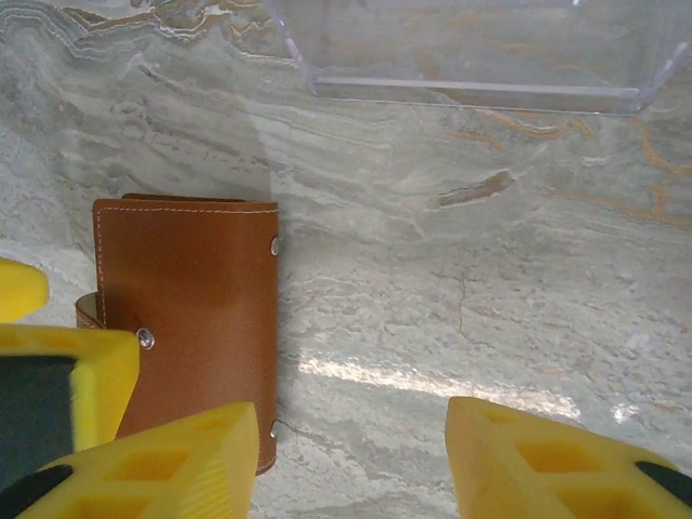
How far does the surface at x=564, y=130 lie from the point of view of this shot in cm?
The depth is 12.9 cm.
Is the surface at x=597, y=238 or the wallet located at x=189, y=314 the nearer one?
Pretty sure it's the surface at x=597, y=238.
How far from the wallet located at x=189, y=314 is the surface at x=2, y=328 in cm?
Roughly 5.9 cm.
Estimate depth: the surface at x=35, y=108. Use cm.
I'd estimate 18.6 cm.
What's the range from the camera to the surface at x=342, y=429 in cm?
I'd say 16.9 cm.
